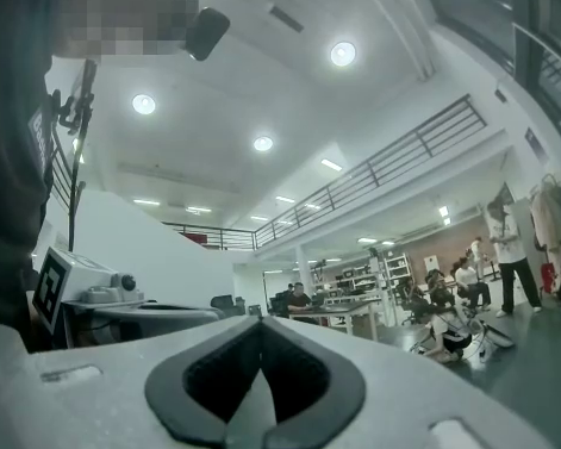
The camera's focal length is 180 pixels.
Question: I'd like the distance from the camera to pixel (169,110).
Answer: The camera is 3.55 metres from pixel (169,110).

Question: Relative to the camera, is pixel (220,270) farther off than pixel (122,244)? Answer yes or no.
Answer: yes

Question: Work out how far pixel (306,74) is from the camera's viewpoint.
Answer: About 3.40 metres.

Question: closer to camera: pixel (320,182) or pixel (357,210)?
Answer: Pixel (357,210) is closer.

Question: does the camera sit more than 3.3 metres from pixel (120,160)
Answer yes or no.
Answer: yes

